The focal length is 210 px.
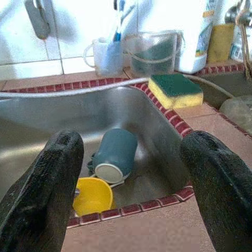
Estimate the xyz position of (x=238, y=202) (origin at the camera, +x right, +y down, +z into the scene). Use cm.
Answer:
(3.3, 2.3, 6.4)

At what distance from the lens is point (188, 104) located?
0.368 metres

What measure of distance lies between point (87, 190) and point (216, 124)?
0.768 feet

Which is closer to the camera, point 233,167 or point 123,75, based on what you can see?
point 233,167

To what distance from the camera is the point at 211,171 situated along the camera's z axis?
0.078 metres

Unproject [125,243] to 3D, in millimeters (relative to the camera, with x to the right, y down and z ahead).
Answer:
(-1, 98, 176)

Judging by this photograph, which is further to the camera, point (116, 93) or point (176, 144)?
point (116, 93)

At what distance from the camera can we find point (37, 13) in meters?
0.376

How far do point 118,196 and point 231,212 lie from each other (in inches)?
13.64

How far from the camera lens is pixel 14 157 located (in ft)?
1.545

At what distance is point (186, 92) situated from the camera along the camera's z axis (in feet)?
1.194

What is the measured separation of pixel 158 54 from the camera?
0.437 metres

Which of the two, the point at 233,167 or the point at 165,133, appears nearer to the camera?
the point at 233,167

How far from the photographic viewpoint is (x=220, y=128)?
315mm

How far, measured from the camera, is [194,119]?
0.337 metres

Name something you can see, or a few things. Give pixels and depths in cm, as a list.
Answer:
- sponge (175, 88): 37.3 cm
- teal cup (116, 156): 40.5 cm
- small yellow bowl (92, 195): 36.2 cm

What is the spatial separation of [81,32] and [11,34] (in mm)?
148

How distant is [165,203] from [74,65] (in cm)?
41.2
